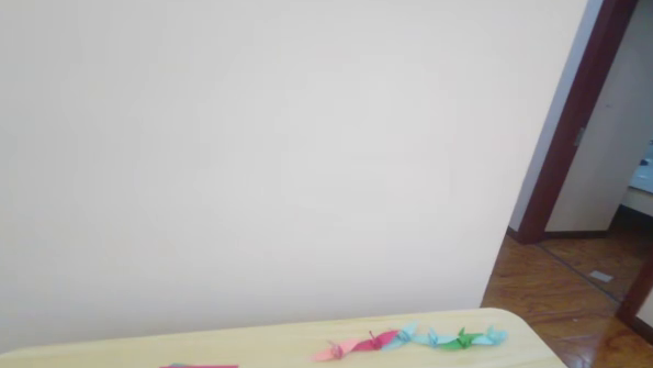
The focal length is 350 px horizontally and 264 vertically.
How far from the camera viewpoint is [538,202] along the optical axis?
2.095 m

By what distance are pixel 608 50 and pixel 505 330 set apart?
215.0 centimetres

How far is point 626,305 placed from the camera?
1.395 metres

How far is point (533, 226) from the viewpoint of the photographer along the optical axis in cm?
218.1

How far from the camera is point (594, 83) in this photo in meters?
1.752

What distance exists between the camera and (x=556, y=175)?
6.533 ft

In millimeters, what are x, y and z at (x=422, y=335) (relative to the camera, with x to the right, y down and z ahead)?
(154, 315, 528)

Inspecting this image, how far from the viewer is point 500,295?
156.1cm

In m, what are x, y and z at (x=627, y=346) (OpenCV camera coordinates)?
(1.207, 0.874, 1.202)

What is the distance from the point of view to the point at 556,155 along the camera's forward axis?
6.343ft

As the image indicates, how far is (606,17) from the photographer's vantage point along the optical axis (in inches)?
61.54

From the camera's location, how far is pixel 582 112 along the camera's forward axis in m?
1.808

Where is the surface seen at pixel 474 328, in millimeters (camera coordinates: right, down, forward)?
(242, 314, 534)
